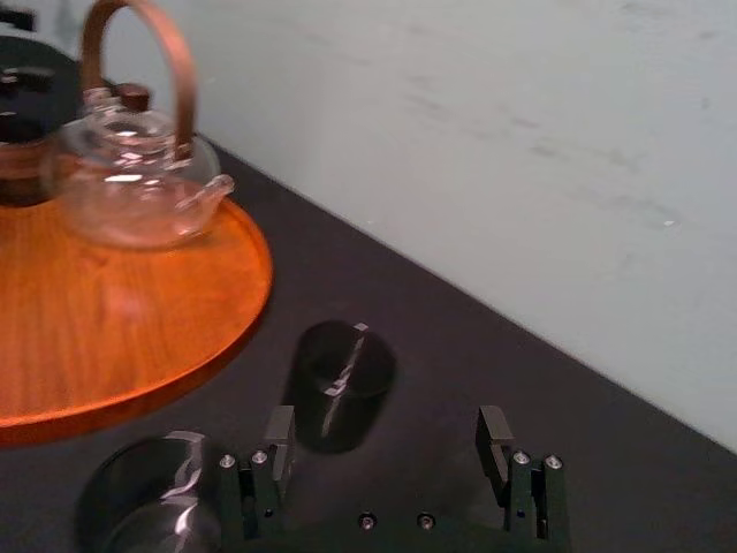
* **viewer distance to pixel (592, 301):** 43.5 centimeters
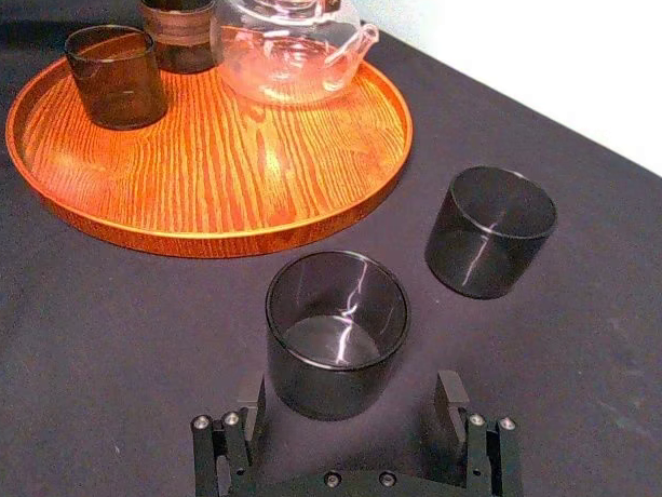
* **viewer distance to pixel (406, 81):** 46.9 centimeters
